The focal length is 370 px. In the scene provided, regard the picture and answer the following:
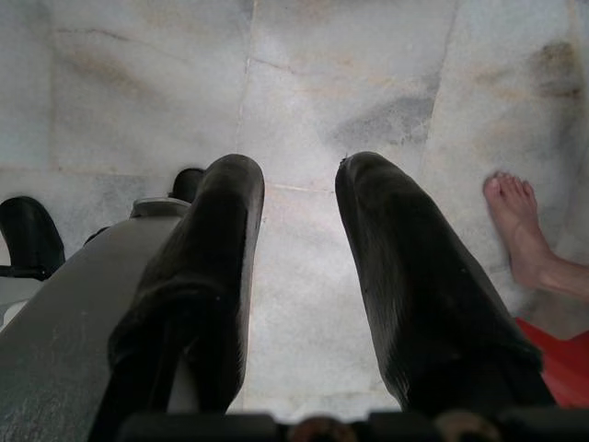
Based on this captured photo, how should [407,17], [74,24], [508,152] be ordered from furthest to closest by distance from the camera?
[508,152]
[407,17]
[74,24]

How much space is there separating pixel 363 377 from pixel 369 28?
2.095 ft

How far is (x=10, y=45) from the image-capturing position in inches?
21.42

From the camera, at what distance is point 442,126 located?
2.151 ft

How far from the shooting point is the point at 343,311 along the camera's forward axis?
27.13 inches

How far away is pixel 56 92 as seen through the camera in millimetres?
562

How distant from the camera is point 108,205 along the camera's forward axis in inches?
23.69

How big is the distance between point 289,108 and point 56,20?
36.8 centimetres

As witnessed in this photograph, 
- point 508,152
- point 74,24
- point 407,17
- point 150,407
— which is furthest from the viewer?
point 508,152

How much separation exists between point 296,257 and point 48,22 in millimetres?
527

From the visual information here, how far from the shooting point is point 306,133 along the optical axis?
623 millimetres

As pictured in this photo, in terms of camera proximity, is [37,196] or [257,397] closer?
[37,196]

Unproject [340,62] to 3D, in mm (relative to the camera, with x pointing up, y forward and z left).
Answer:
(252, 609, -77)

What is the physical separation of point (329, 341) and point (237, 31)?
563 millimetres

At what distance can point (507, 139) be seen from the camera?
0.68m

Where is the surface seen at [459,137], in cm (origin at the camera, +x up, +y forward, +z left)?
(13.9, 66.4, -30.0)

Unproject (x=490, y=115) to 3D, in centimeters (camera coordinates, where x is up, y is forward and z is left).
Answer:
(17.9, 66.3, -35.6)

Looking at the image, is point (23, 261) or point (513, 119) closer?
point (23, 261)

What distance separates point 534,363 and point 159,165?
23.71 inches

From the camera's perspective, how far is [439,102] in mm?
646

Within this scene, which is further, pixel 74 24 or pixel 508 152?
pixel 508 152

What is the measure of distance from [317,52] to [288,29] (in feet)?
0.19

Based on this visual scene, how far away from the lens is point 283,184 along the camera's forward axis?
2.077ft
